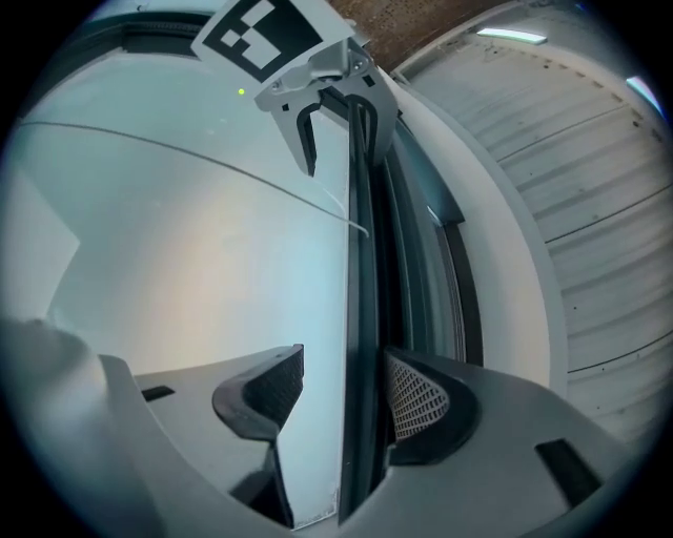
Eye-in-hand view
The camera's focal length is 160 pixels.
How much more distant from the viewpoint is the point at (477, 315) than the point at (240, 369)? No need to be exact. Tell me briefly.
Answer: Just about 0.50 meters.
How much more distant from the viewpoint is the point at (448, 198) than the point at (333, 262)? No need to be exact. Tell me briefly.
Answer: Just about 0.40 meters.
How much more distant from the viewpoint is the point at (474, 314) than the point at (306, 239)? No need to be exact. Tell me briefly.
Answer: Just about 0.39 meters.
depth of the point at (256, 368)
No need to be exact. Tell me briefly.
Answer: It's roughly 0.07 meters from the lens.
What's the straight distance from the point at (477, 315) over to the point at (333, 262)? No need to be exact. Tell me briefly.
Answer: Around 0.76 meters.
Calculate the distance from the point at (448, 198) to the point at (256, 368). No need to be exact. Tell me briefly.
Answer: About 0.84 meters, straight-line.
